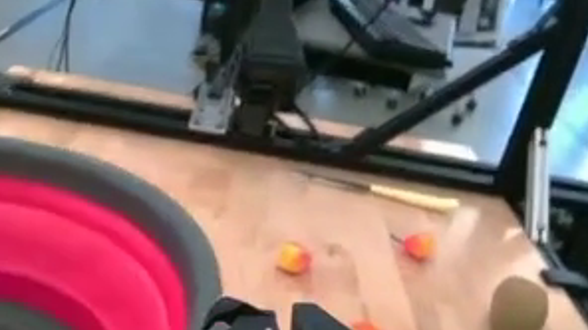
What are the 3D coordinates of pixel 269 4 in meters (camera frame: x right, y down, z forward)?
(-0.035, -0.205, 0.850)

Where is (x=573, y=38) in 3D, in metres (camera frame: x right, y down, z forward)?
(0.335, -0.151, 0.834)

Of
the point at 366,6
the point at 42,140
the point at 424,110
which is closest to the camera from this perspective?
the point at 42,140

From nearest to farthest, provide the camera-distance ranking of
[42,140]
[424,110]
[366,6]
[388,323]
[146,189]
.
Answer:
[146,189] < [388,323] < [42,140] < [424,110] < [366,6]

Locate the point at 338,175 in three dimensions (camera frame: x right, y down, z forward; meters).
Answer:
(0.057, 0.016, 0.879)

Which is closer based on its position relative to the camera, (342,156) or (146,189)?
(146,189)

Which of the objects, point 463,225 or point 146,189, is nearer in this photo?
point 146,189

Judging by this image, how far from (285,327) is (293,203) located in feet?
0.827

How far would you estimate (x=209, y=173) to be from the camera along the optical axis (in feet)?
2.621

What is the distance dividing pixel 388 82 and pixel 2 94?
0.705 metres

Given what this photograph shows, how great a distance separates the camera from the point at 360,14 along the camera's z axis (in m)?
1.361

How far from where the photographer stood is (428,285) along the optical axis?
673 mm

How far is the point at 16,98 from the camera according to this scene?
2.803 feet

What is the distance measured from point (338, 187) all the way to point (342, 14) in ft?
2.147

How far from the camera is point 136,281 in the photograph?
0.261m

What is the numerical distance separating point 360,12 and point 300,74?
0.563 meters

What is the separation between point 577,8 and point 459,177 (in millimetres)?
251

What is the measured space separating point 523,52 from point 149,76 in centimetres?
287.0

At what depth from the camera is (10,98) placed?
0.851m

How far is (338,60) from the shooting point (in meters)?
1.256

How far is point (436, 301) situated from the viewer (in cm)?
64.8

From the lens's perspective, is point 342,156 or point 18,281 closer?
point 18,281

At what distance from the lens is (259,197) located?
2.530 ft
